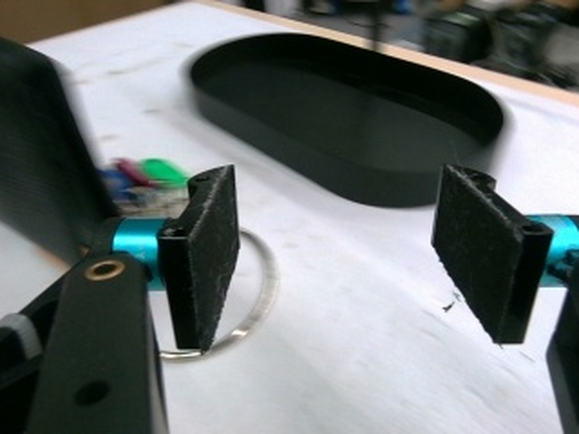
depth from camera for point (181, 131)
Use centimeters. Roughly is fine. 34cm
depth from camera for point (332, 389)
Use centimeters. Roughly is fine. 17cm
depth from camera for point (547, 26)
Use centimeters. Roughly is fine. 139cm
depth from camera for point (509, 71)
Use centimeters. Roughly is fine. 146cm
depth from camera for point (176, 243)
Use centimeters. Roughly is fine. 8cm
